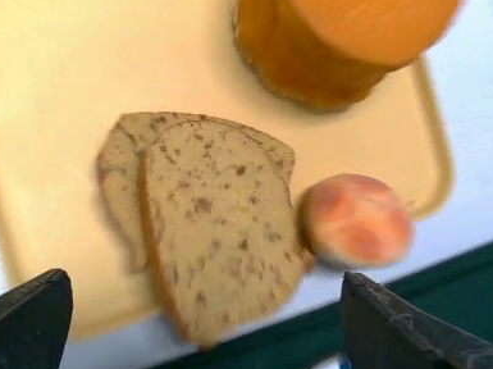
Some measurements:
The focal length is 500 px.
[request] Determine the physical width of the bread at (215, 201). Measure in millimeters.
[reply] About 79 millimeters.
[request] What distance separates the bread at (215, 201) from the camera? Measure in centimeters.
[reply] About 25.8 centimeters.
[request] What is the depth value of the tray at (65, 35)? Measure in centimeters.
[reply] About 28.0 centimeters.
